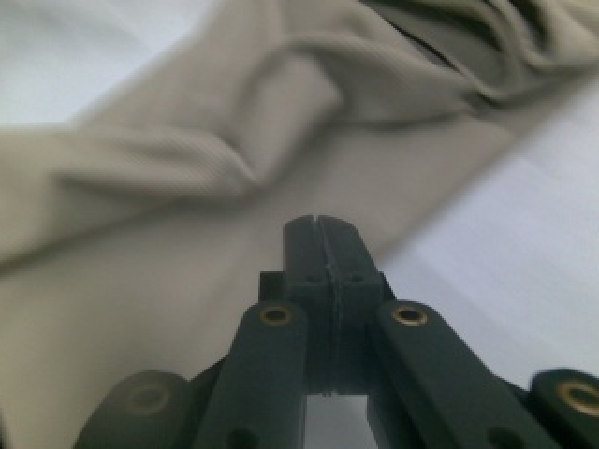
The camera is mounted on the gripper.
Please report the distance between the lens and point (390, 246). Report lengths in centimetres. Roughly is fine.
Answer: 11 cm.
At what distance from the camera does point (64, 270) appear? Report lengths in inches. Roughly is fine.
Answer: 5 in.
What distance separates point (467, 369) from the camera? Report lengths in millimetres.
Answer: 57 mm.
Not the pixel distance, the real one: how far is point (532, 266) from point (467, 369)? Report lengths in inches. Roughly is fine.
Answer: 2 in.
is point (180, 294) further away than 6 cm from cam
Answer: Yes.
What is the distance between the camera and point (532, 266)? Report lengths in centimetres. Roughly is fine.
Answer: 10 cm.
